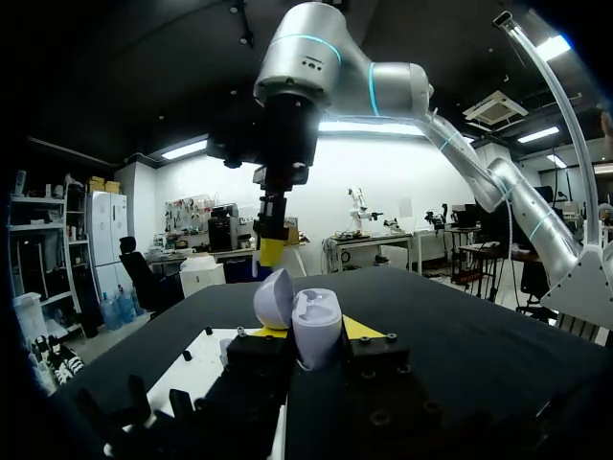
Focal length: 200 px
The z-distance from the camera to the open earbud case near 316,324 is 86 mm.
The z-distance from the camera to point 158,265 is 2795 mm.
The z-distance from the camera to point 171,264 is 2835 mm.
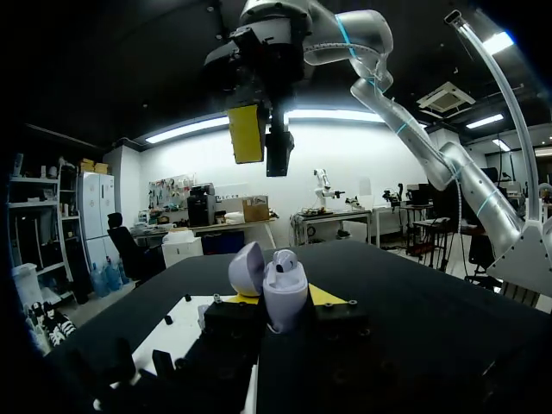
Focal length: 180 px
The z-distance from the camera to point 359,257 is 470 mm.
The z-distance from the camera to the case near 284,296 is 86 mm.
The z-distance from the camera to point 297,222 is 2546 mm.
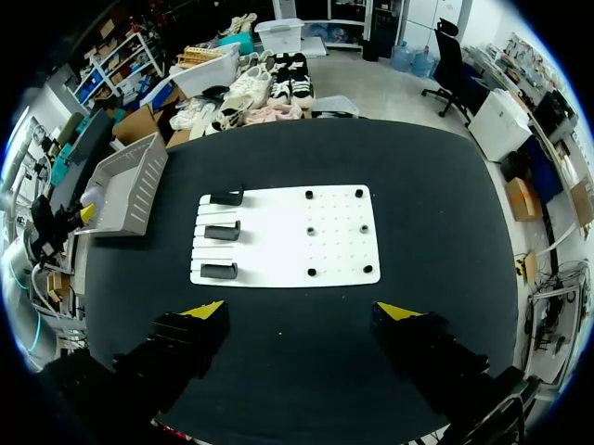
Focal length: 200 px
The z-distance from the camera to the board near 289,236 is 293 mm.
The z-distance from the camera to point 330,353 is 244 mm.
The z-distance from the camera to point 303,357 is 245 mm.
